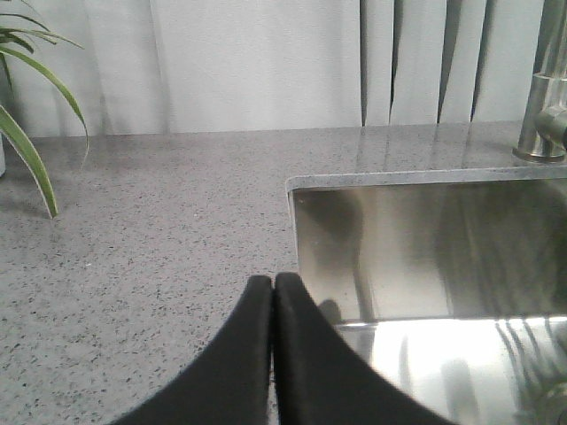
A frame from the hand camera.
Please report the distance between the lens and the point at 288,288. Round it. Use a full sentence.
In this image, the depth of the point at 288,288 is roughly 10 cm.
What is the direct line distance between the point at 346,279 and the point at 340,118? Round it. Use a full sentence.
The direct distance between the point at 346,279 and the point at 340,118 works out to 24 cm.
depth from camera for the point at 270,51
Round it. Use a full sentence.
The estimated depth of the point at 270,51 from the camera is 59 cm.
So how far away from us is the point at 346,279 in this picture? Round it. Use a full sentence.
The point at 346,279 is at a depth of 52 cm.
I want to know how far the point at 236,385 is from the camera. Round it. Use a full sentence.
The point at 236,385 lies at roughly 7 cm from the camera.
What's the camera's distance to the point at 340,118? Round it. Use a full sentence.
The point at 340,118 is at a depth of 63 cm.
